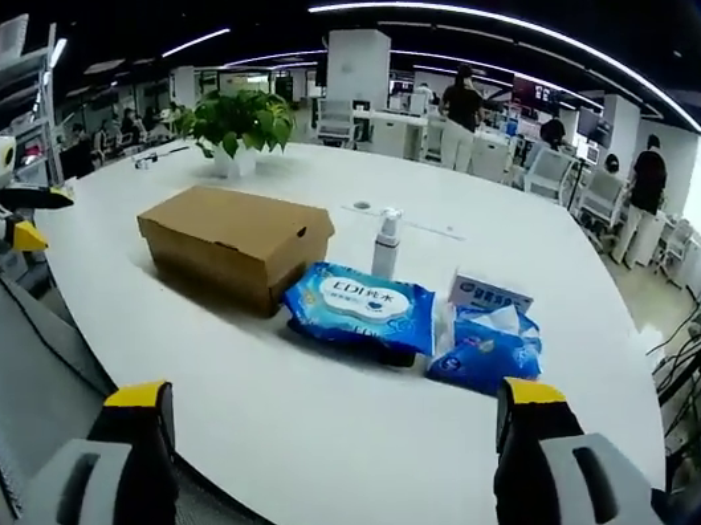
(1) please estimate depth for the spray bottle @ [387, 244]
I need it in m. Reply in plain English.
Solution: The distance between the lens and the spray bottle @ [387, 244] is 0.355 m.
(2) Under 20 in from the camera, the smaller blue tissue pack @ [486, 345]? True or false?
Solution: true
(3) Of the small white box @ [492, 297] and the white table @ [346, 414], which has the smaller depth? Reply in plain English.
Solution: Comparing the small white box @ [492, 297] and the white table @ [346, 414], the smaller distance from the camera belongs to the white table.
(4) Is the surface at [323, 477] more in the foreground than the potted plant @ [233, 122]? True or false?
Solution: true
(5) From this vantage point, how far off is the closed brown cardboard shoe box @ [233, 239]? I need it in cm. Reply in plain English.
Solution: Measured from the camera, the closed brown cardboard shoe box @ [233, 239] is 32.1 cm away.
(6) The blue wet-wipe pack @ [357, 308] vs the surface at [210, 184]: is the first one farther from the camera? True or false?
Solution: false
